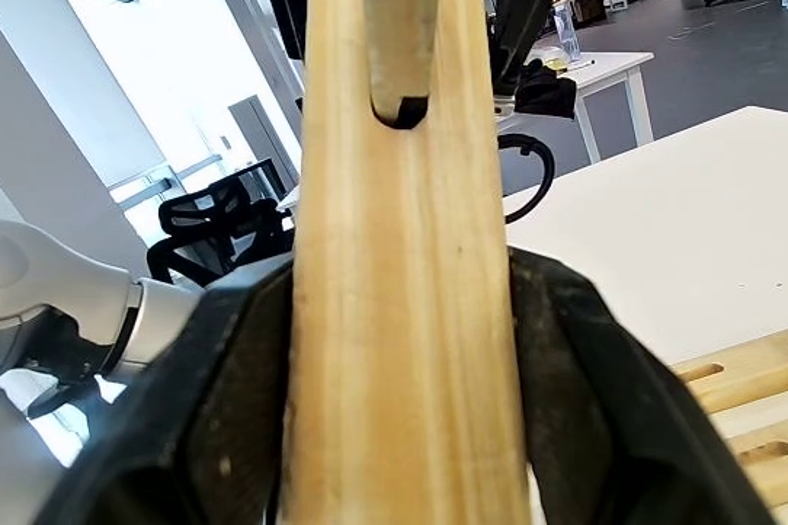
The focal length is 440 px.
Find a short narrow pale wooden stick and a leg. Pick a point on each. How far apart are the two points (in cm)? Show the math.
Short narrow pale wooden stick: pixel (407, 405), depth ~ 7.1 cm
Leg: pixel (633, 87), depth ~ 129.0 cm
Offset across the image ~ 76.1 cm
Depth offset = 129.0 - 7.1 = 121.9 cm
Distance = sqrt(offset across the image**2 + depth offset**2) = sqrt(76.1**2 + 121.9**2) = 143.7 cm
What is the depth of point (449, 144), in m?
0.08
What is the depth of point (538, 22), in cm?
13.9
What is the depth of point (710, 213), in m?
0.51
